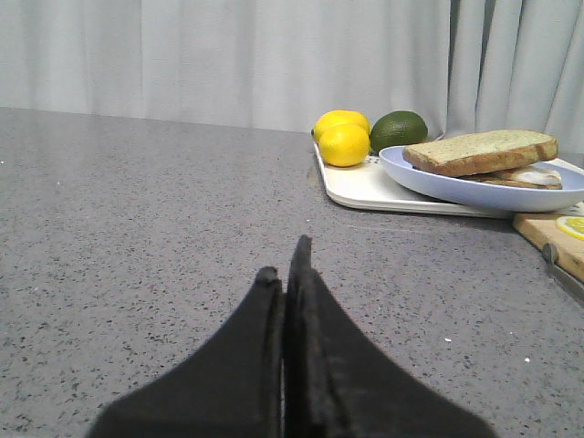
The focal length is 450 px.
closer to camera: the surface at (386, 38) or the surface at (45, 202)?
the surface at (45, 202)
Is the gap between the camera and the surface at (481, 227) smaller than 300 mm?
no
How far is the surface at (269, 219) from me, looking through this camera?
410 mm
